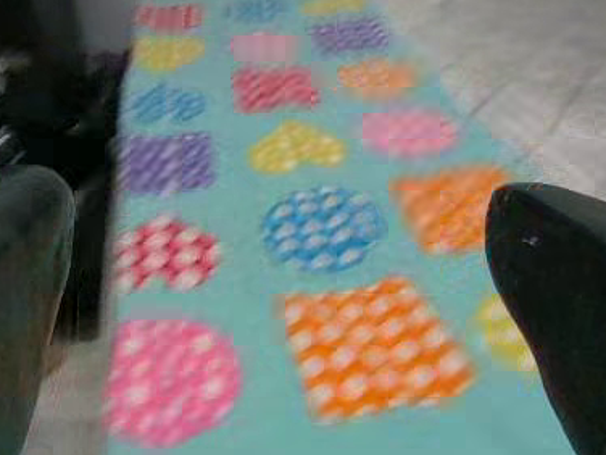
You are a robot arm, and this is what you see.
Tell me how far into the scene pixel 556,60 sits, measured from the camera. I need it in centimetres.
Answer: Roughly 102.3 centimetres from the viewpoint.
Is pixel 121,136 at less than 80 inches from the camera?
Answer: yes
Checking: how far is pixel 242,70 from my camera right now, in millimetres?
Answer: 1020 millimetres from the camera.
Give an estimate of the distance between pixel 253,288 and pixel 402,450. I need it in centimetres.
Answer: The distance is about 21.0 centimetres.
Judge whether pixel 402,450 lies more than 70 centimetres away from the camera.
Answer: no
